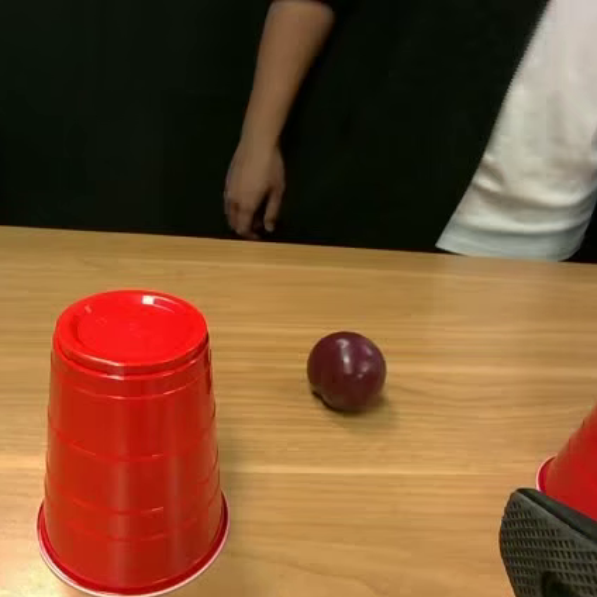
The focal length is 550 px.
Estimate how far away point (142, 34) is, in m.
0.606
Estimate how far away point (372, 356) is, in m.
0.354
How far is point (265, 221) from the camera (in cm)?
68.4
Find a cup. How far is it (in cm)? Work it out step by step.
Pixel: (133, 520)
Edge pixels: (48, 444), (216, 444)
Size in pixels = 216 - 48 = 168 px
Actual size ≈ 7.0 cm
Distance from the camera = focal length × actual size / size in pixels = 550 × 7.0 / 168 = 22.9 cm
